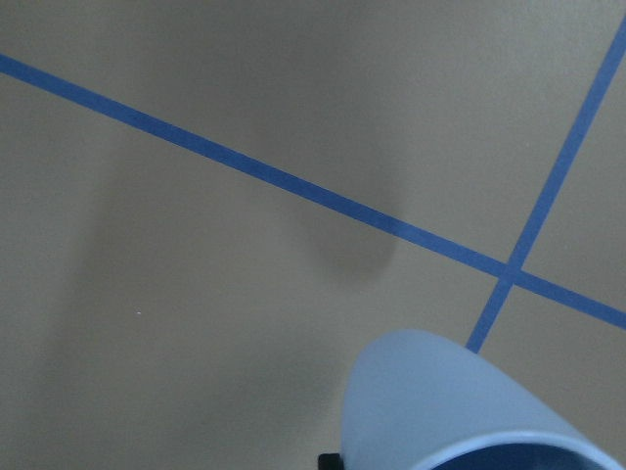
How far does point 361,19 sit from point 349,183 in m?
0.095

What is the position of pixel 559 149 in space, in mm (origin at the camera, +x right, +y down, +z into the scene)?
(150, -54, 277)

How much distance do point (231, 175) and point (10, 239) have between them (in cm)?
14.6

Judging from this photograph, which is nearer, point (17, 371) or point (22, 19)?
point (22, 19)

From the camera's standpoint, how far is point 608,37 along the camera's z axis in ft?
0.873

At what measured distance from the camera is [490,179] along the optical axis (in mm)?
279

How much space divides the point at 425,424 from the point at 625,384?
24.5 cm

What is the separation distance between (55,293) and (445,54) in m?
0.283

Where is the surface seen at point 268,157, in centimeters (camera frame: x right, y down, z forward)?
(-2.7, -4.9, 27.7)

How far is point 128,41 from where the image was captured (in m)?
0.266

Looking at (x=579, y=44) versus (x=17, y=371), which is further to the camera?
(x=17, y=371)

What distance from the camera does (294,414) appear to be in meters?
0.305

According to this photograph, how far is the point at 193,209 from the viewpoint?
0.282 meters

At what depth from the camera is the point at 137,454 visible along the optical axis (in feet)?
1.018

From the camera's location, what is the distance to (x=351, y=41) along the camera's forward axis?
0.874ft

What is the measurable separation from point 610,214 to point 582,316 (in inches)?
2.65

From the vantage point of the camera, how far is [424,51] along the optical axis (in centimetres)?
26.7

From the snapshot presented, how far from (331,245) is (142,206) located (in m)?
0.120

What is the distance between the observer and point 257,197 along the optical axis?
0.281 meters

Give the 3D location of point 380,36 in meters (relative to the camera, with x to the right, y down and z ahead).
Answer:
(0.039, -0.117, 0.266)

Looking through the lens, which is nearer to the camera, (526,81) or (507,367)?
(526,81)
